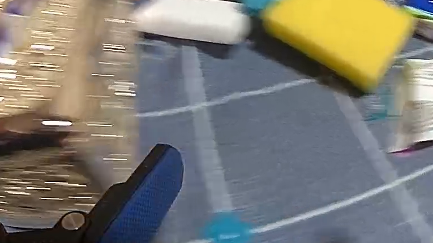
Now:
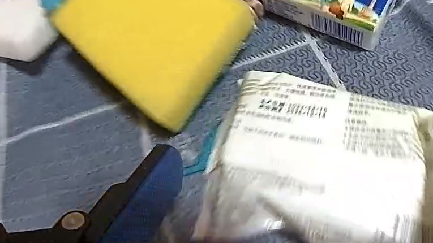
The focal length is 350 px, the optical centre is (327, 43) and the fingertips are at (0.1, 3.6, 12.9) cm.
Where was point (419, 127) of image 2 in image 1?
out of view
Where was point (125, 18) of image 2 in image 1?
[336, 19]
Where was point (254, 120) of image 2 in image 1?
[426, 80]
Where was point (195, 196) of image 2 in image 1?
[383, 129]
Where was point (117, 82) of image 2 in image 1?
[330, 59]
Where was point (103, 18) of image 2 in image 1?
[316, 17]
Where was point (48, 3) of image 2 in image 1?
[255, 3]
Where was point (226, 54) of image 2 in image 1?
[400, 46]
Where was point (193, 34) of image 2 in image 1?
[386, 31]
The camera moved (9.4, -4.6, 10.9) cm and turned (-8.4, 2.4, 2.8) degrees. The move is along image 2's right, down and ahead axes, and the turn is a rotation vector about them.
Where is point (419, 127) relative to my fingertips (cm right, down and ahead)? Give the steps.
In image 1: out of view, so can't triangulate
Depth ≈ 13.8 cm
Right of the camera ≈ 3.8 cm
Down from the camera ≈ 3.5 cm
From the fingertips = (right, down, depth) − fingertips = (3.8, 3.5, 13.8) − (0.1, 3.6, 12.9) = (3.7, -0.1, 0.9) cm
If I closed now, would that point be between the fingertips? maybe
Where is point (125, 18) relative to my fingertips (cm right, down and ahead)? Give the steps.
In image 1: (336, 19)
Lens distortion: too large to triangulate
Depth ≈ 15.3 cm
Right of the camera ≈ -10.1 cm
Down from the camera ≈ -1.2 cm
From the fingertips = (right, down, depth) − fingertips = (-10.1, -1.2, 15.3) − (0.1, 3.6, 12.9) = (-10.2, -4.8, 2.4) cm
If I closed now, would that point be between the fingertips? no
